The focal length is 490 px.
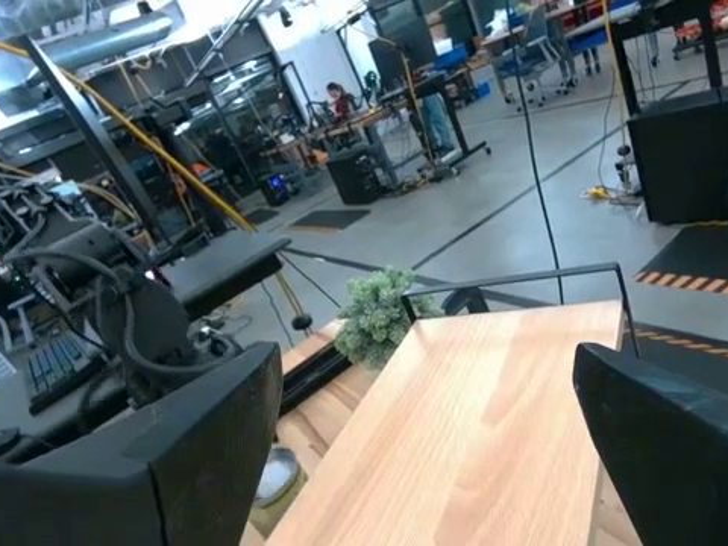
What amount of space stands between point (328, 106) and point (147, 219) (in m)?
4.147

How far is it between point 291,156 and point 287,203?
57.6 cm

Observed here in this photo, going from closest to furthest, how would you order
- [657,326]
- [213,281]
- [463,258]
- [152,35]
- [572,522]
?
[572,522] → [213,281] → [657,326] → [463,258] → [152,35]

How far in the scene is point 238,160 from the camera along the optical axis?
5.011 metres

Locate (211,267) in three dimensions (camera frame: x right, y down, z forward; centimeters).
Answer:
(-34.4, -1.2, 113.3)

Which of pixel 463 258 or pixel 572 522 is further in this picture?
pixel 463 258

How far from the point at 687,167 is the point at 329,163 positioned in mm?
3344

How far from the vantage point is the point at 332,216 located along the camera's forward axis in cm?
506.0

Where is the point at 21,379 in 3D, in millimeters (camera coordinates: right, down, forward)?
(-832, 261, 1228)

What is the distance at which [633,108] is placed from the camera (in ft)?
9.224

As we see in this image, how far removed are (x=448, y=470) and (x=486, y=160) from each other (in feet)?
15.140

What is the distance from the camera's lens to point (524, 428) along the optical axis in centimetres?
31.0

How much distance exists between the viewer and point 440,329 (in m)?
0.464

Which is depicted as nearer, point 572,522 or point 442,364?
point 572,522

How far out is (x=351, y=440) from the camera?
1.226ft

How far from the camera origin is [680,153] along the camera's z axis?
210.9cm

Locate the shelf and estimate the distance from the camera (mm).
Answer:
(484, 410), 341 mm

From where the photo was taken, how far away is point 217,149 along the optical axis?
494.4cm
